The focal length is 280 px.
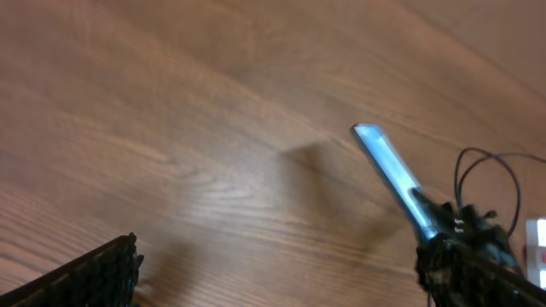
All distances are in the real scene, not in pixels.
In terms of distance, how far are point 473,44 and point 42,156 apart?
0.873 metres

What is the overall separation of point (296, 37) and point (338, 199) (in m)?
0.308

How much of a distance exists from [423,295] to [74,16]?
2.447 feet

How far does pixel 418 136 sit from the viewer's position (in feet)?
1.848

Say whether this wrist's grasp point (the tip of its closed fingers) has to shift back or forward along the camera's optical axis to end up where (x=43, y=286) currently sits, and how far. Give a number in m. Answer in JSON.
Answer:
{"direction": "back", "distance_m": 0.036}

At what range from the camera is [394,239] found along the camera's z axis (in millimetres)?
506

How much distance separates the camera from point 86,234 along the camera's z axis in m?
0.368

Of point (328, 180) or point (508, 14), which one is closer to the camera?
point (328, 180)

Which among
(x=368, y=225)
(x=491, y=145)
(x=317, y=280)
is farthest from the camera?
(x=491, y=145)

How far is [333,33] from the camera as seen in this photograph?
21.44 inches

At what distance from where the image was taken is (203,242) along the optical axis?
410 millimetres

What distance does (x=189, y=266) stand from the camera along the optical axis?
1.309 feet

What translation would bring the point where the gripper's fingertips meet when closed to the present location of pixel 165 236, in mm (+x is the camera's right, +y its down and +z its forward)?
(-153, 84, 301)

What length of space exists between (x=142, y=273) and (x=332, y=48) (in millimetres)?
499

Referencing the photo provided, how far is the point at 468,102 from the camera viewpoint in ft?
2.047

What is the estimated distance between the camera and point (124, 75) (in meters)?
0.418

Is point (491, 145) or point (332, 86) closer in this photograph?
point (332, 86)

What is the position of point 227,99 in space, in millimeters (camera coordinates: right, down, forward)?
(-76, -91, 458)

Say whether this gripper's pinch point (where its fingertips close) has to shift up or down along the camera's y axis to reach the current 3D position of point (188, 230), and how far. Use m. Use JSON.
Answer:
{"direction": "down", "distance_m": 0.079}

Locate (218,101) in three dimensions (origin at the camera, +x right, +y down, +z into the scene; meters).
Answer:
(-0.089, -0.087, 0.453)

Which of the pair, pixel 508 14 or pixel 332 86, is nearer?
pixel 332 86

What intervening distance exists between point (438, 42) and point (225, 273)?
661 millimetres

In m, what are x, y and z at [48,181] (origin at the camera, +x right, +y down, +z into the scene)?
(-0.301, 0.036, 0.366)

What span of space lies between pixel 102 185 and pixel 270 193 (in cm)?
24.4

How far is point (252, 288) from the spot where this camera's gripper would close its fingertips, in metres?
0.367

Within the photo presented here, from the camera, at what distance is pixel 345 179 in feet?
1.630

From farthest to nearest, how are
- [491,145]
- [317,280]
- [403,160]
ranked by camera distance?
[491,145]
[403,160]
[317,280]
